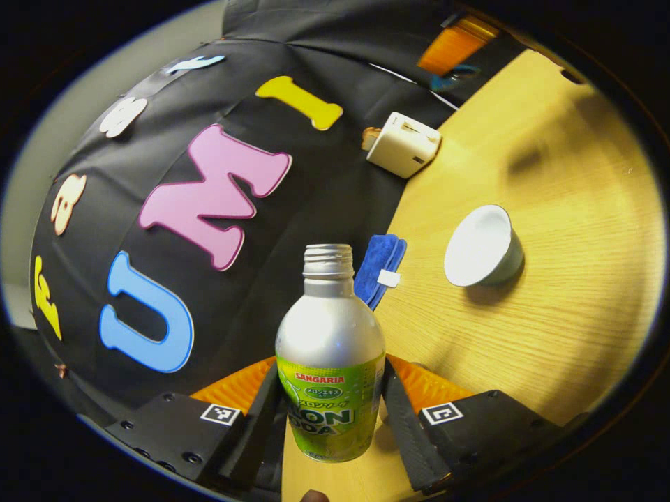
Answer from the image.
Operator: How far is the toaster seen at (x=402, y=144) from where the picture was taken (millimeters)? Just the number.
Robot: 455
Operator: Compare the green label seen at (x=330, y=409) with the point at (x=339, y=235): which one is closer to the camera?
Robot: green label seen at (x=330, y=409)
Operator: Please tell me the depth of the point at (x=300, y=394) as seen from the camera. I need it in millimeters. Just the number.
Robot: 91
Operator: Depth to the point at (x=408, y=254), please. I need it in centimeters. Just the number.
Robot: 41
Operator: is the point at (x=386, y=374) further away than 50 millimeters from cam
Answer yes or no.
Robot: yes
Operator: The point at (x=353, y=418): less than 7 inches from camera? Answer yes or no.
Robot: yes
